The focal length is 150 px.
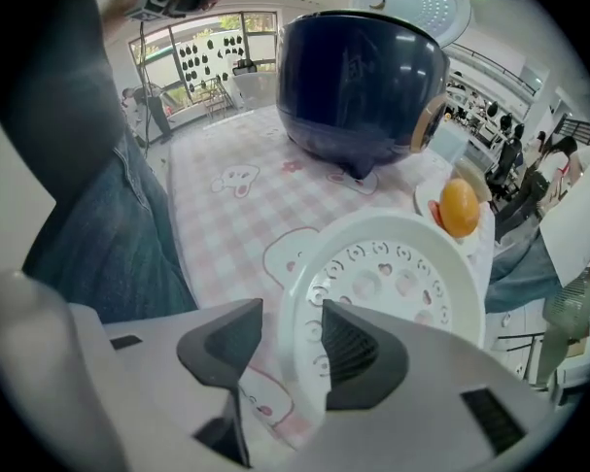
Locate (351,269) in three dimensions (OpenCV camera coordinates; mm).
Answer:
(65, 39, 162)

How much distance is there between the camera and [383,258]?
0.166m

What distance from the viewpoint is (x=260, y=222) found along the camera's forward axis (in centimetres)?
19.4

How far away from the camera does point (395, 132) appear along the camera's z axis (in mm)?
142

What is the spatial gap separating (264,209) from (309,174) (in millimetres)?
102

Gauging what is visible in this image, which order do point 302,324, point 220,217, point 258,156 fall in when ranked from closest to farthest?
1. point 302,324
2. point 220,217
3. point 258,156

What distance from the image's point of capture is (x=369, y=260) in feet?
0.543

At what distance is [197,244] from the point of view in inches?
7.05

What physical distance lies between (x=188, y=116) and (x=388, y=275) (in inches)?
184.66

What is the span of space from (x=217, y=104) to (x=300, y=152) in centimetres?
413.7

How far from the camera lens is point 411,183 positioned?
0.231 m

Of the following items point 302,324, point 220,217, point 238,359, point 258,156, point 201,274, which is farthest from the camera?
point 258,156

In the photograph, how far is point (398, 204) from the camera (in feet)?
0.674

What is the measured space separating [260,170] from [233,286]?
0.199 metres

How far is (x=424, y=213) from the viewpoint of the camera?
0.612 feet

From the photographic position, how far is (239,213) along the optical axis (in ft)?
0.664

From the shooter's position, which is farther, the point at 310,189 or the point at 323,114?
the point at 310,189

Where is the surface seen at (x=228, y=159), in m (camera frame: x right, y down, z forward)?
(-0.140, -0.160, 0.272)

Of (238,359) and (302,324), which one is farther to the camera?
(302,324)

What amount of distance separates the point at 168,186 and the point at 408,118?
42.7 centimetres

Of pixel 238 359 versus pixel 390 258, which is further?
pixel 390 258

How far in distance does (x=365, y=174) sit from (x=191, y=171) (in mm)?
346

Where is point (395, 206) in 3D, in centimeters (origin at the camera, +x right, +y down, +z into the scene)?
(15.9, -4.6, 20.4)
